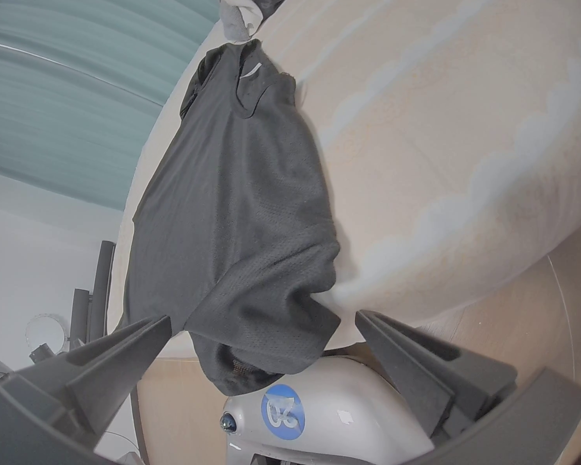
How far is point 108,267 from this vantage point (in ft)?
5.658

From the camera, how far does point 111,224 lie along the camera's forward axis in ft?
6.297

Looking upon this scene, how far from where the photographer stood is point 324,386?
0.261 metres

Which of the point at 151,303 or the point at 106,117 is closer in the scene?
the point at 151,303

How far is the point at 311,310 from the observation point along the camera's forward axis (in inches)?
4.25

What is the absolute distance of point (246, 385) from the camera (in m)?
0.144

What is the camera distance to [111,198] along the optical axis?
184.3cm

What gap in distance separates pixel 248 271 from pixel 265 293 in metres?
0.016

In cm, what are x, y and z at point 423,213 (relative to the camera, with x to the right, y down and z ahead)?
(5.8, -0.7, 8.2)

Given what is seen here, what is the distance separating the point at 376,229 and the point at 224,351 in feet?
0.477

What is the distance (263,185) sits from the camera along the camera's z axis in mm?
140

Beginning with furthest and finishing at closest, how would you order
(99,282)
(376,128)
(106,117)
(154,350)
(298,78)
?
(99,282), (106,117), (298,78), (376,128), (154,350)

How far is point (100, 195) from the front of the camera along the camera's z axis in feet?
5.658

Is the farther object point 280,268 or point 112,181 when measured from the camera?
point 112,181

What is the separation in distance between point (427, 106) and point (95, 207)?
2.988 metres

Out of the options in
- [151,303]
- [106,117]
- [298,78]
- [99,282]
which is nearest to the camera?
[298,78]

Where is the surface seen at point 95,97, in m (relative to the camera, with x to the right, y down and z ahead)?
(-1.530, -1.073, 0.940)

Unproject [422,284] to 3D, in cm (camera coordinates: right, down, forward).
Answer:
(6.1, 2.5, 8.6)

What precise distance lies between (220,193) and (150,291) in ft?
0.847

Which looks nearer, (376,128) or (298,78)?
(376,128)

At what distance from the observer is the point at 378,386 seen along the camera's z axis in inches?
9.39

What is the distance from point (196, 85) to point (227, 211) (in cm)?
35.8

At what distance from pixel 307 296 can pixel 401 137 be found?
0.094m
